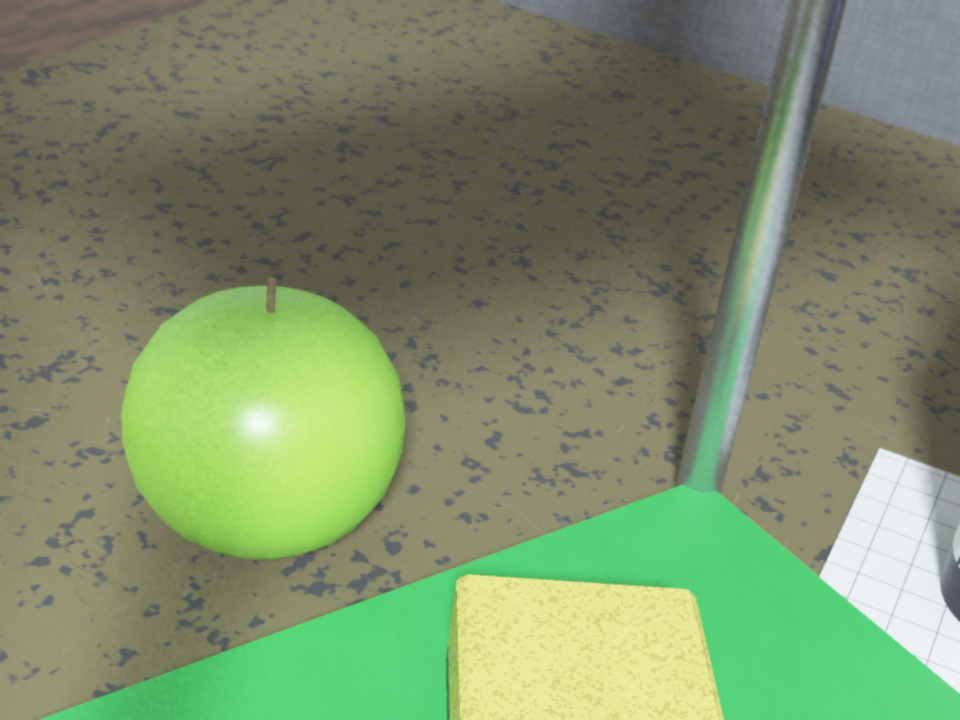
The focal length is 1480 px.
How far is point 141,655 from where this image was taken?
0.40 m

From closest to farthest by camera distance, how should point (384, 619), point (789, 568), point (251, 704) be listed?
point (251, 704), point (384, 619), point (789, 568)

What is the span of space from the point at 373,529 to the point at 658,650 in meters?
0.12

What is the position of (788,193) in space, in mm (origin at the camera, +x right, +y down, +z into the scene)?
(89, -48, 426)

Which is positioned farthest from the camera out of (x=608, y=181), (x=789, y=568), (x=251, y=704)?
(x=608, y=181)

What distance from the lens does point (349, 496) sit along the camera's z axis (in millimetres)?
413

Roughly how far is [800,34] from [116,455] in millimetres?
248

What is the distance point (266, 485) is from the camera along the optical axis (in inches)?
15.73

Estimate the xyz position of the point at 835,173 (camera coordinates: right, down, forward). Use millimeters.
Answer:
(177, -93, 734)

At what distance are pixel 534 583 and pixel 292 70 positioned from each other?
444 mm

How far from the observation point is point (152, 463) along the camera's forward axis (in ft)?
1.34

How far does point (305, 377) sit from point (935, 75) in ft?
1.70

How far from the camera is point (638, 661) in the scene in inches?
14.52

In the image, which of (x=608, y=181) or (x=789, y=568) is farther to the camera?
(x=608, y=181)

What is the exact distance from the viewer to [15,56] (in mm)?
2497

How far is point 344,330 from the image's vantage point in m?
0.42

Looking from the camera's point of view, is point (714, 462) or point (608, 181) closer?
point (714, 462)

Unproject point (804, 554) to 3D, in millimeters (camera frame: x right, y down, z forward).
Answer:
(104, 63, 475)

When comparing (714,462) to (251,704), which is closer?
(251,704)

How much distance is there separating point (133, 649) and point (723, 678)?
163 mm

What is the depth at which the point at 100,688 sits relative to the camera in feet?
1.29

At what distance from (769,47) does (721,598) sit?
48.0cm

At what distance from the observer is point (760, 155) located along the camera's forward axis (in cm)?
42.3
